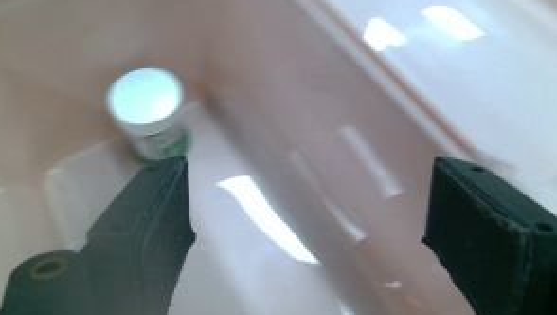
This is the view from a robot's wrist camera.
[INFO] more remote of the spot at x=260, y=118 and the spot at x=383, y=300: The spot at x=260, y=118
[INFO] depth excess of the spot at x=262, y=133 over the spot at x=177, y=112: 2.1 in
[INFO] greater camera distance (the spot at x=503, y=268, the spot at x=107, y=173): The spot at x=107, y=173
[INFO] camera range to the spot at x=357, y=314: 9.1 in
[INFO] Euclidean distance the spot at x=357, y=314 to the spot at x=262, y=133: 5.2 in
[INFO] spatial distance the spot at x=107, y=173 to the spot at x=260, y=118: 4.4 in
